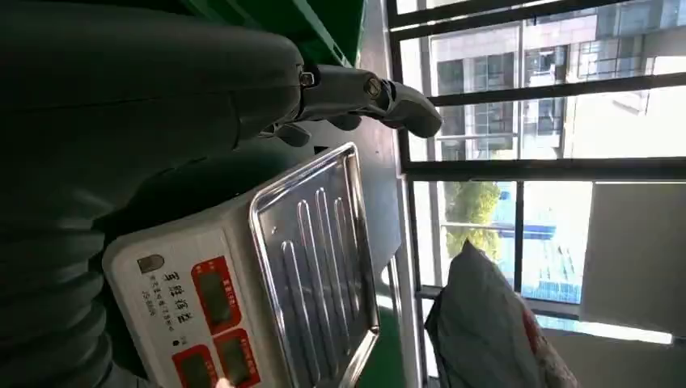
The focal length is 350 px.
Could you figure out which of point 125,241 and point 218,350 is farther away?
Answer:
point 218,350
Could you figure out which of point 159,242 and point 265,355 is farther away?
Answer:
point 265,355
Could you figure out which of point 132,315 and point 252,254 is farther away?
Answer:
point 252,254
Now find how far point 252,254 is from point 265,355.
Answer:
10.3 cm
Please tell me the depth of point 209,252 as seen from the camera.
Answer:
28.5 cm
